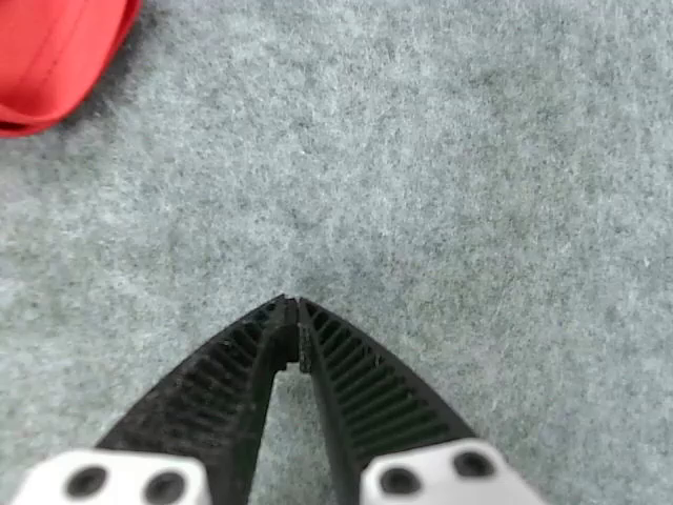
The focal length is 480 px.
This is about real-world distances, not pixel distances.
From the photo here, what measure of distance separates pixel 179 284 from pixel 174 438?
0.195ft

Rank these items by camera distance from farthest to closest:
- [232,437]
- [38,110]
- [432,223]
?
1. [432,223]
2. [38,110]
3. [232,437]

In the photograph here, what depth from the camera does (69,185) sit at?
5.06 inches

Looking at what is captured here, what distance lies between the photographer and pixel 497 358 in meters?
0.145

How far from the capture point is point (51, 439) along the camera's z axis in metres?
0.127

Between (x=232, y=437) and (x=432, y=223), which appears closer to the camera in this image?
(x=232, y=437)

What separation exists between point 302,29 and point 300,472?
0.126m

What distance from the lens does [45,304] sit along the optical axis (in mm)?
127

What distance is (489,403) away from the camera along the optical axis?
14.4 centimetres

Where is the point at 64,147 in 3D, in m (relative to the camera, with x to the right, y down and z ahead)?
(-0.071, -0.026, 0.129)

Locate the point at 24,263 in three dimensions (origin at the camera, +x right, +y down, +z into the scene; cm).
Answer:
(-8.1, 0.4, 12.7)

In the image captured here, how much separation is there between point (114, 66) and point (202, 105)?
25 mm

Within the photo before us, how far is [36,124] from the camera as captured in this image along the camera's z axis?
116 mm

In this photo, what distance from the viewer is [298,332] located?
0.116 meters

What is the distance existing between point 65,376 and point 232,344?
0.057 meters

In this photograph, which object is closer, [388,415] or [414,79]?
[388,415]

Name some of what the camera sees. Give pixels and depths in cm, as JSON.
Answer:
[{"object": "red shirt", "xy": [53, 54], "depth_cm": 12.2}]

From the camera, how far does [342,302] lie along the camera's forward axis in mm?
139
